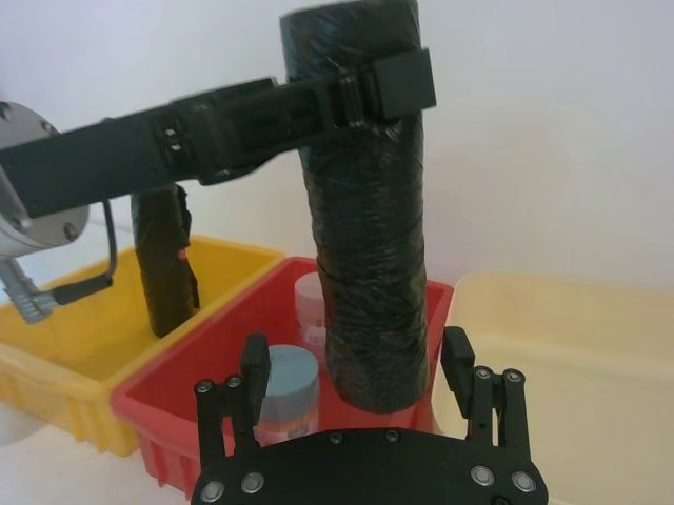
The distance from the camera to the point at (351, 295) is 16cm.
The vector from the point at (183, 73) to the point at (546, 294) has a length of 50cm.
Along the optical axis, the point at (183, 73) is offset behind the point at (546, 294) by 14cm.
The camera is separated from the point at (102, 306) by 44cm.
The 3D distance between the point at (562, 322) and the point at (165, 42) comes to 57cm.
